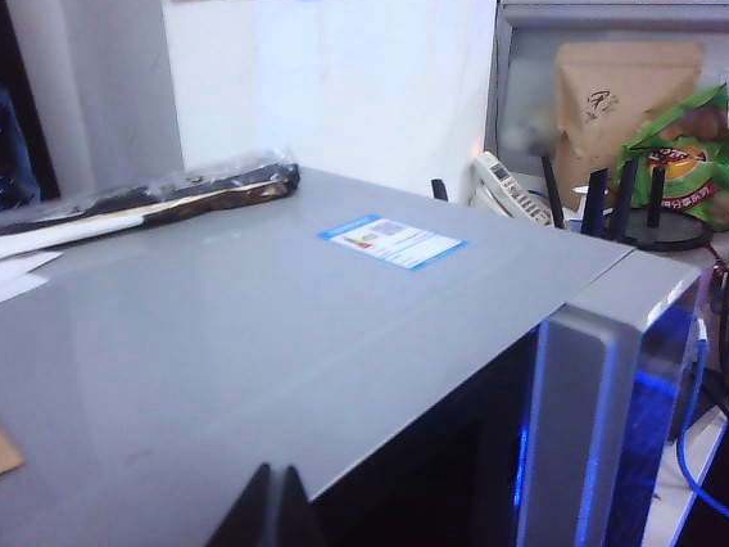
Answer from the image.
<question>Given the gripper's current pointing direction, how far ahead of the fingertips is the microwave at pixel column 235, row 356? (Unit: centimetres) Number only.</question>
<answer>9.1</answer>
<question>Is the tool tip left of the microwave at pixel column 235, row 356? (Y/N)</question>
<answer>N.</answer>
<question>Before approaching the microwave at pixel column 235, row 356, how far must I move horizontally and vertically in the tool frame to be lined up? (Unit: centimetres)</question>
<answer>left by 2.6 / down by 5.3</answer>
